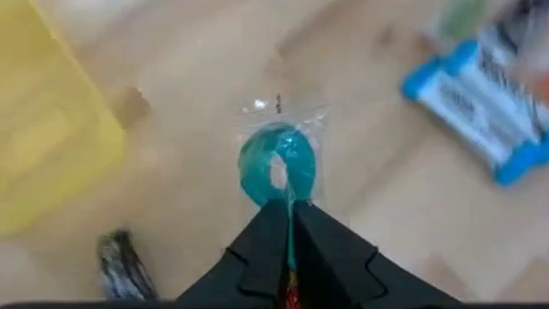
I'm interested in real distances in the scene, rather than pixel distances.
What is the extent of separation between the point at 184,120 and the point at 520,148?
222 millimetres

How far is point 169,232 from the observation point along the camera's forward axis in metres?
0.262

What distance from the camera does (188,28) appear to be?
0.964 feet

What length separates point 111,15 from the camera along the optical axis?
0.295 meters

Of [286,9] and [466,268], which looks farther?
[286,9]

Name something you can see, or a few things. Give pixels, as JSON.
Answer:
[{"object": "teal wrapped candy", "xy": [279, 165]}]

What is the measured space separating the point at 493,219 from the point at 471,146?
0.162ft

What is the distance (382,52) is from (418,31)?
3.2 cm

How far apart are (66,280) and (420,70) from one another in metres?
0.274

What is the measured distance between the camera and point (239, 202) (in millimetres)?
267

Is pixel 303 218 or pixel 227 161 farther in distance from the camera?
pixel 227 161

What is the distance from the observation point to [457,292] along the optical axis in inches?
10.09

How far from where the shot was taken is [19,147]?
272 millimetres

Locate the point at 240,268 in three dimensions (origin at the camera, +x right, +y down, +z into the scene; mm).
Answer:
(-6, 19, 68)

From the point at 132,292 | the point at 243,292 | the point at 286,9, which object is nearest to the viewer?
the point at 243,292

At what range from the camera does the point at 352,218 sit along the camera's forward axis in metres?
0.265

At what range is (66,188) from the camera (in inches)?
9.99

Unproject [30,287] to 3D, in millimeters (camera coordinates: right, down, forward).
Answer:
(-158, 86, 253)
